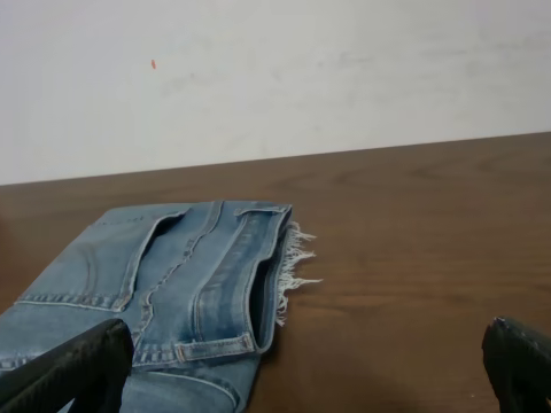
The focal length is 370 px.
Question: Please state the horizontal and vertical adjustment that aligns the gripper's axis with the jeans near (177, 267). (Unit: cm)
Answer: 10.3 centimetres to the left and 10.1 centimetres down

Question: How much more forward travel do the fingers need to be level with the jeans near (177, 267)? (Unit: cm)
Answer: 17.2 centimetres

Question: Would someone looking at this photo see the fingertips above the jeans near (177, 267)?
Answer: no

